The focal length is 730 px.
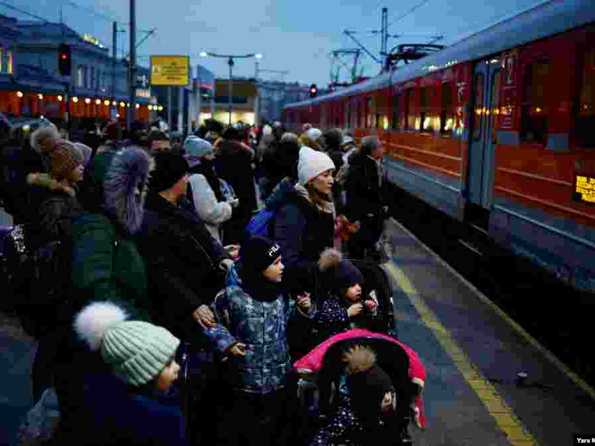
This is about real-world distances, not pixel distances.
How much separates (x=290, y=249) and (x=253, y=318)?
751 millimetres

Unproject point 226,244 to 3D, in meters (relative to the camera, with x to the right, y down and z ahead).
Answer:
(-0.87, 0.26, 8.98)

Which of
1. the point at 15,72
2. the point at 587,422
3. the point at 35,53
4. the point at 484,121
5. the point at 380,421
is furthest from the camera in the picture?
the point at 35,53

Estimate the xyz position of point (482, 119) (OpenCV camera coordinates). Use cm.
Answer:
(285, -159, 1120)

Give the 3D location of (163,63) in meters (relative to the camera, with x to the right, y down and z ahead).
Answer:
(-5.39, -6.42, 29.36)

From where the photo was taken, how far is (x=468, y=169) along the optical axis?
12.0 m

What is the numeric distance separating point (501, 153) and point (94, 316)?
8129mm

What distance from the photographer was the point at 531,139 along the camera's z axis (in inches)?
345

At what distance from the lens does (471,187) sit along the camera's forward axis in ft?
39.0

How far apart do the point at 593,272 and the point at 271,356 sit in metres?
4.21

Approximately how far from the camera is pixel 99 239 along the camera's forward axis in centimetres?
316

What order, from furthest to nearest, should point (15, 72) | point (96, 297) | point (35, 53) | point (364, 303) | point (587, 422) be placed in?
point (35, 53) > point (15, 72) > point (587, 422) > point (364, 303) > point (96, 297)

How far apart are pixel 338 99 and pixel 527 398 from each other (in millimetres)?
24671

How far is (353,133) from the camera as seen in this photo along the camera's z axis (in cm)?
2559

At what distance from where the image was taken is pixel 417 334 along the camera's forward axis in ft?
23.9

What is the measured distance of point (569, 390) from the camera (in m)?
5.90

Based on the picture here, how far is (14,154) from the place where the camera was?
8.01m

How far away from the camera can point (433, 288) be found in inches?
370

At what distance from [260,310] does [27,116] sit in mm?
38079

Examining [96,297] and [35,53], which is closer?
[96,297]

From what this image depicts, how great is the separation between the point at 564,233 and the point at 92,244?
18.9 ft

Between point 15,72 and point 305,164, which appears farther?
point 15,72

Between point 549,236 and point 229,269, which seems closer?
point 229,269
